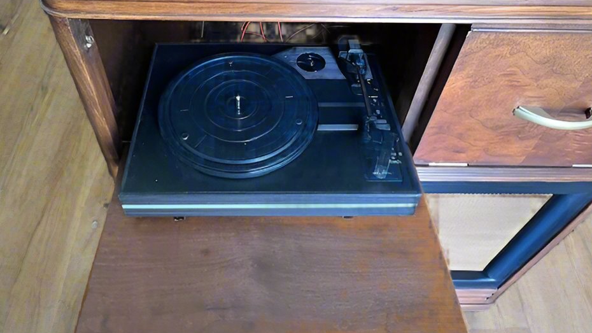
### Measure the width of the turntable platter @ x=239, y=114 from the image. (Unit: mm) Just the number.
207

### Can u tell how long the turntable @ x=266, y=134 is
(Unit: mm) Just the number.
340

### What's the straight distance from the curved drawer handle @ x=564, y=125 over to the turntable platter @ x=239, y=114, in mm? Just the number.
407

